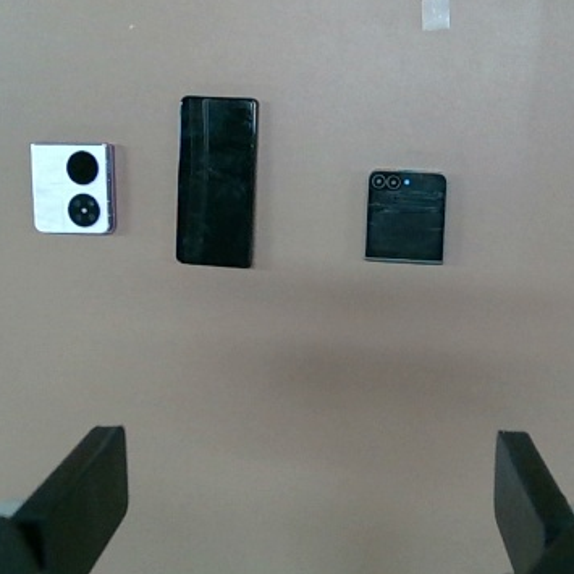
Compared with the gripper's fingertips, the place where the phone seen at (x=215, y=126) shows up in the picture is higher.
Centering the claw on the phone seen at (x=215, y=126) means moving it 12 cm to the left and 10 cm up.
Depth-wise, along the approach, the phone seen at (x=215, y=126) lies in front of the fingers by 42 cm.
